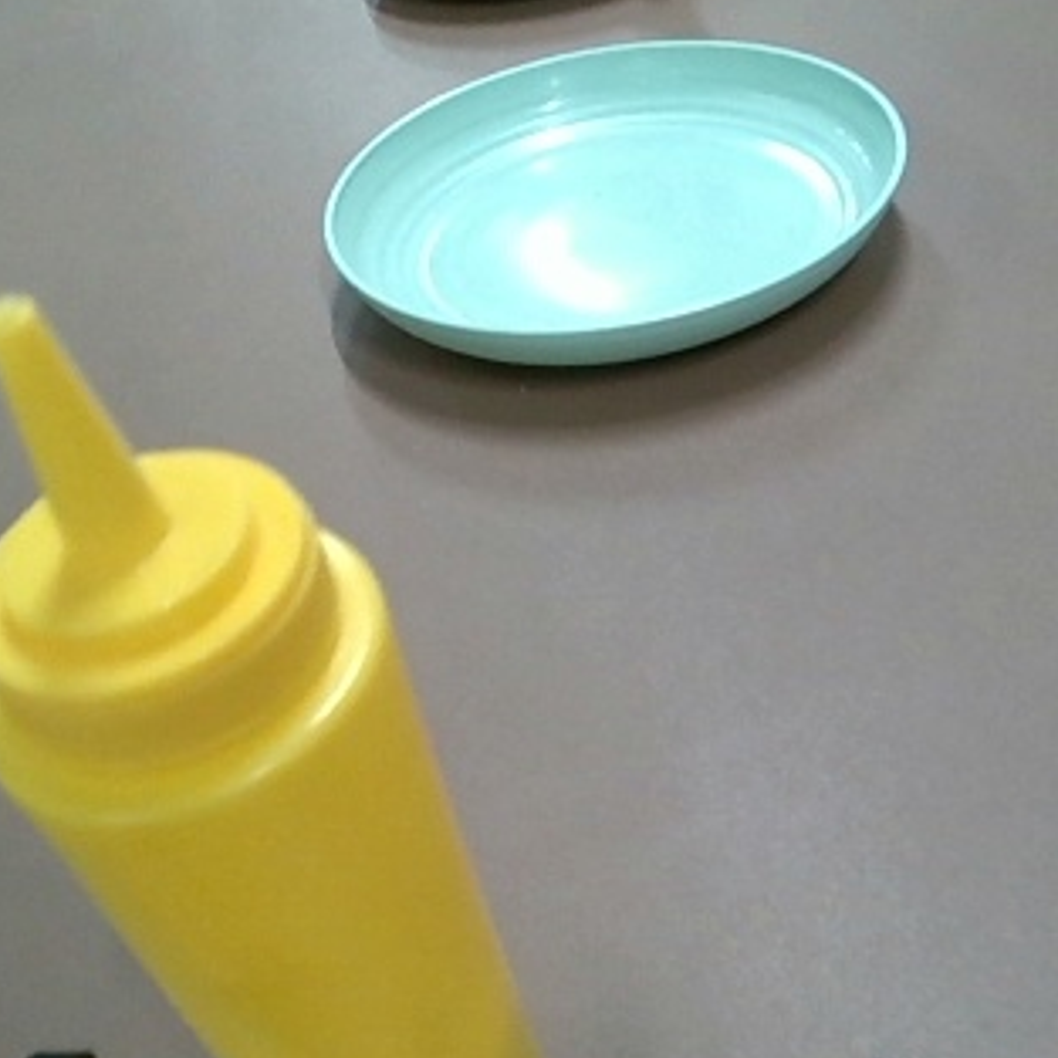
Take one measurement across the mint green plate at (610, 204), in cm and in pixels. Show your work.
Actual size: about 19.5 cm
Edge pixels: (328, 252), (905, 156)
Apparent size = sqrt((905 - 328)^2 + (252 - 156)^2) = 585 px
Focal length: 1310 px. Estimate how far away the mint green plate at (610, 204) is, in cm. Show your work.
Depth = focal length * actual size / apparent size = 1310 * 19.5 / 585 = 43.7 cm
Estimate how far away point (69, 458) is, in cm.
12.7
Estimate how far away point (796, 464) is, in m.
0.363
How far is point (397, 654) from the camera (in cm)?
14.9
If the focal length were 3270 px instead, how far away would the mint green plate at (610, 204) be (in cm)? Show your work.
Depth = focal length * actual size / apparent size = 3270 * 19.5 / 585 = 109.0 cm
